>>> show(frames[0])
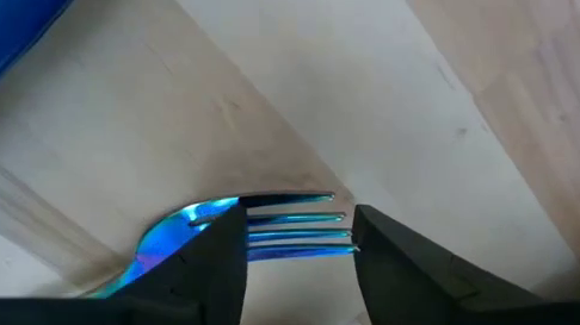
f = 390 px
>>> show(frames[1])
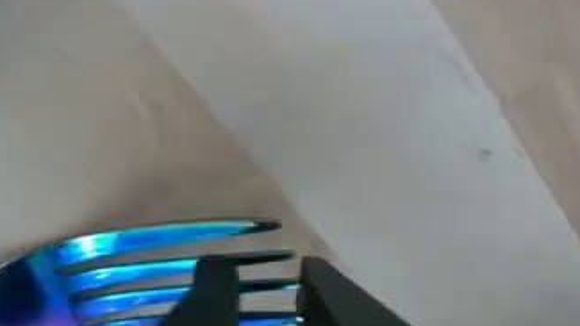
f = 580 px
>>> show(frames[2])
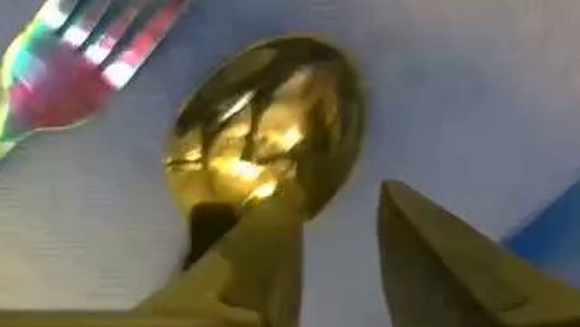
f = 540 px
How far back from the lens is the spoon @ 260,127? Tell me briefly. 12.4 cm or so.
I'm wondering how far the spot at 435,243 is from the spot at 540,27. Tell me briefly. They're about 8.3 cm apart.
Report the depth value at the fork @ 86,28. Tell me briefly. About 12.9 cm from the camera.
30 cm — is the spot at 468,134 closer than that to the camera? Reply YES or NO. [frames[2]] YES
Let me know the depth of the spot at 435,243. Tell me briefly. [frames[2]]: 7.8 cm.
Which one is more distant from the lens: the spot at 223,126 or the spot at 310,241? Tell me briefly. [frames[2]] It's the spot at 310,241.
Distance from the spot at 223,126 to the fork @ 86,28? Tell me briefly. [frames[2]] Approximately 4.3 cm.
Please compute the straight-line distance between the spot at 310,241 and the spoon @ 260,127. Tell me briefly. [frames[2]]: ~4.2 cm
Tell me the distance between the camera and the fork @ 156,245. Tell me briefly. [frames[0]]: Around 11.6 cm.
